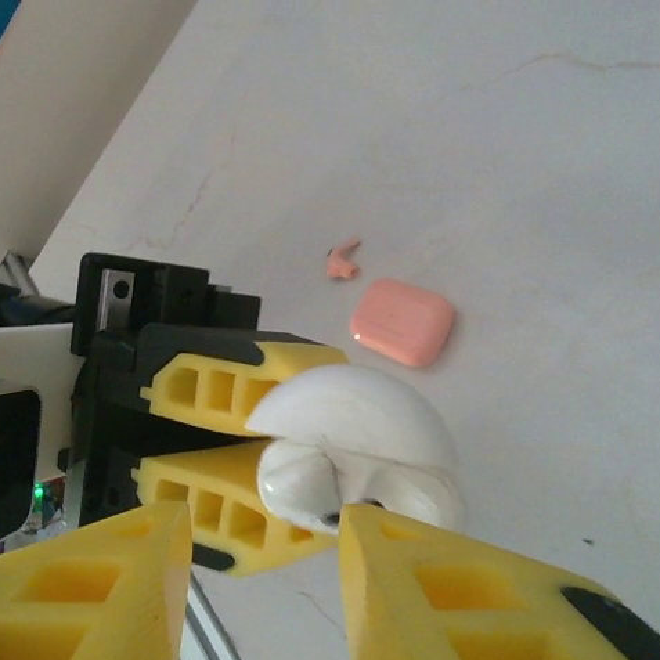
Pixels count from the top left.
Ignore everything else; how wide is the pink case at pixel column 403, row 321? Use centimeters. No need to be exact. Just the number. 6
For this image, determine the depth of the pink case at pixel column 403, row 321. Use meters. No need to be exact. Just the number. 0.32
